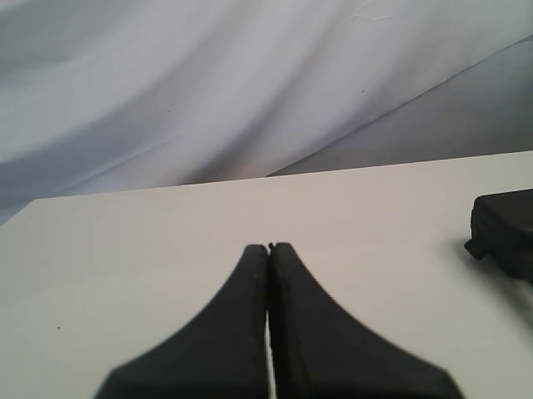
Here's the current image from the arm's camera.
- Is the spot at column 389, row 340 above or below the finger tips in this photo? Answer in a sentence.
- In the photo, the spot at column 389, row 340 is below the finger tips.
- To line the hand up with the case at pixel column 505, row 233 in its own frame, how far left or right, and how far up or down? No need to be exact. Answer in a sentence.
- In the end effector's frame, pointing the fingers straight at the case at pixel column 505, row 233 calls for a shift of 9 in to the right and 5 in down.
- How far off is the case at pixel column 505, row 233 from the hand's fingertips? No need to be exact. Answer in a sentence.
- The case at pixel column 505, row 233 is located 14 in from the end effector's fingertips.
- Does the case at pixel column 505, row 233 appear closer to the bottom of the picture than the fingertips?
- No.
